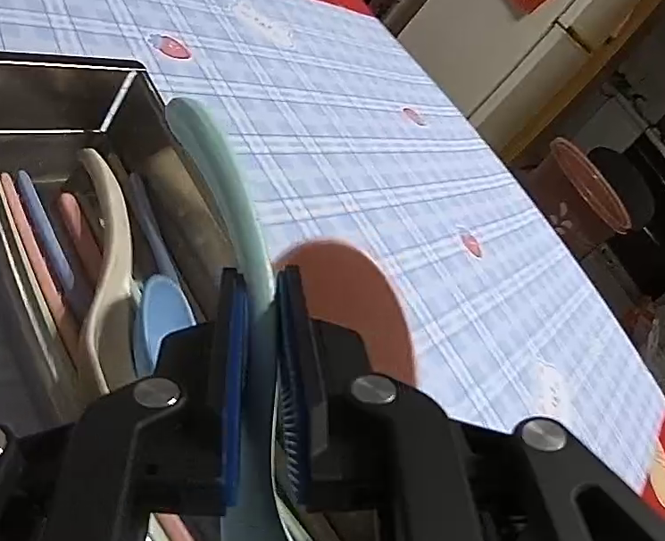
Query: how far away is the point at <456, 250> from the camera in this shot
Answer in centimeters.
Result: 41.4 centimeters.
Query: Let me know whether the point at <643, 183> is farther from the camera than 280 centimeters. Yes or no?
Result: No.
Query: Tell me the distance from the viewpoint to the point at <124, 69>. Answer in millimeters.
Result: 224 millimeters.
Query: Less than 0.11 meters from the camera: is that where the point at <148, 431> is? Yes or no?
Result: Yes.
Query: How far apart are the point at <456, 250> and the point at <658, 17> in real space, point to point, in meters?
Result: 2.210 meters.
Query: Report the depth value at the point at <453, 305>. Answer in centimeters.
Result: 36.3 centimeters.
